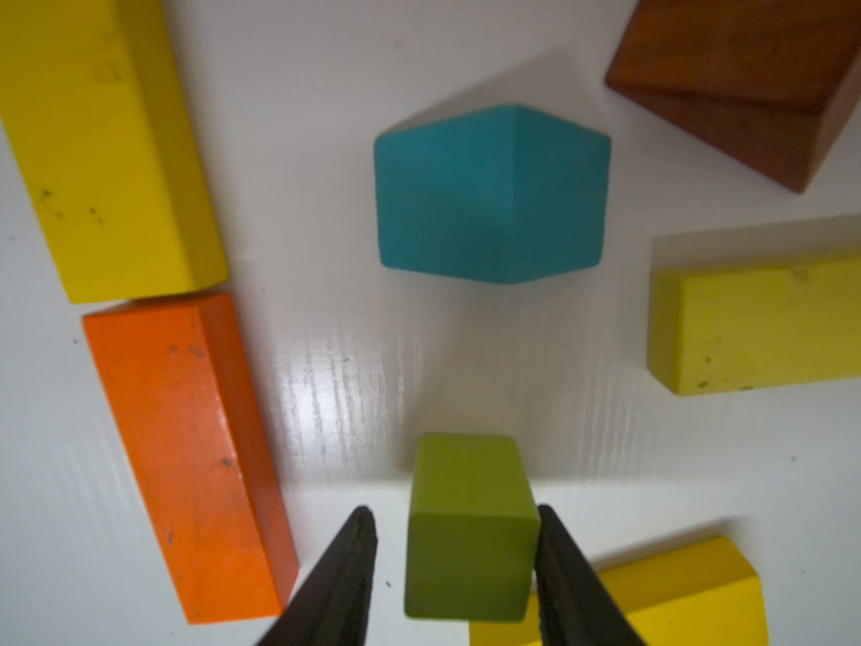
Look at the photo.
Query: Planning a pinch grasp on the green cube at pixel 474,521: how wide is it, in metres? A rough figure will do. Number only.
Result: 0.03
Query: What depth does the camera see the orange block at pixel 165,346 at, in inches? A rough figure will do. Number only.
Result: 4
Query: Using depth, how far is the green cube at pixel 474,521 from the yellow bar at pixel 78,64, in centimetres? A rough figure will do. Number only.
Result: 12
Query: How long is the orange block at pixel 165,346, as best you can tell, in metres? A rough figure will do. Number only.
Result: 0.09
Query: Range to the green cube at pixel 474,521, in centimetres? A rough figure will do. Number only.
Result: 8
